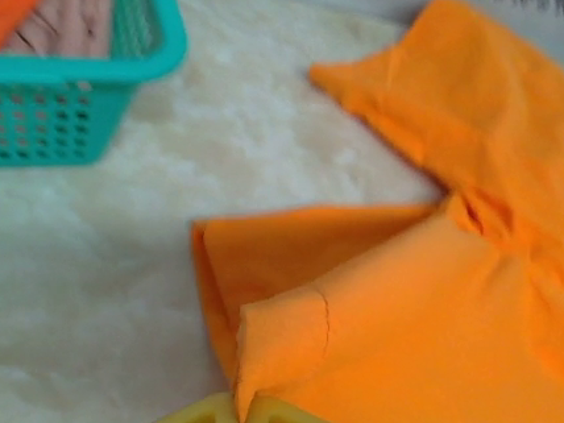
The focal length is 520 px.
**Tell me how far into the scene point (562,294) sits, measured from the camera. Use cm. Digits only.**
36.2

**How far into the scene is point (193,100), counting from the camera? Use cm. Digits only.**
40.0

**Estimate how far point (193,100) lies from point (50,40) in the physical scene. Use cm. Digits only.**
10.9

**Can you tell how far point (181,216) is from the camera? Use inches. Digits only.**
12.9

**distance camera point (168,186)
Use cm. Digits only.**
33.9

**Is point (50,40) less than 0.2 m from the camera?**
No

